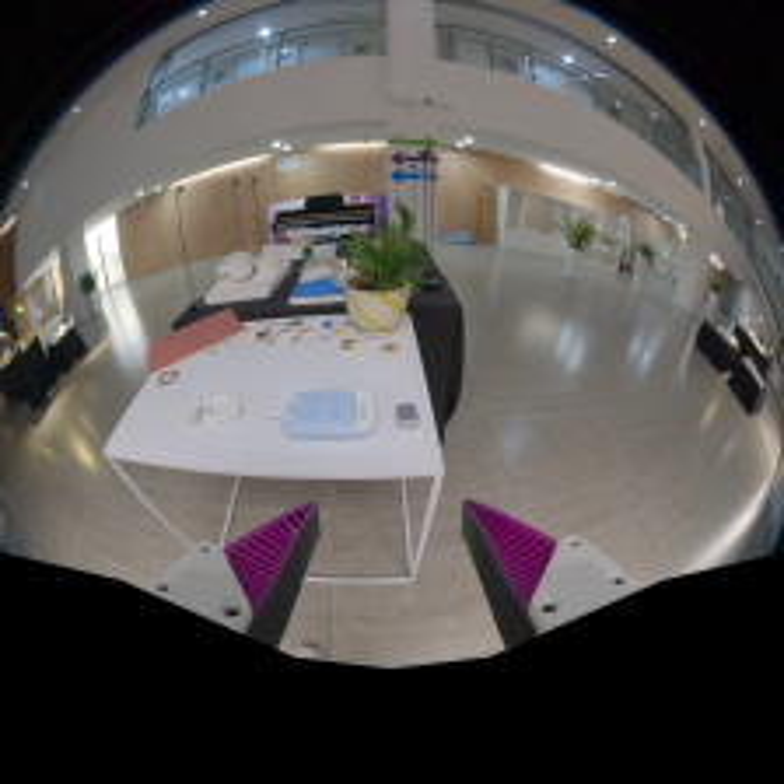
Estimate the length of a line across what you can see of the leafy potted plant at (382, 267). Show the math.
Physical span ~ 19.2 cm
Opposite edges: (352, 270), (426, 265)
Apparent span = sqrt((426 - 352)**2 + (270 - 265)**2) = 74 px
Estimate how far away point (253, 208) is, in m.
4.675
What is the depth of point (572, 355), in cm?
236.3
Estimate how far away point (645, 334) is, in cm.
289.3
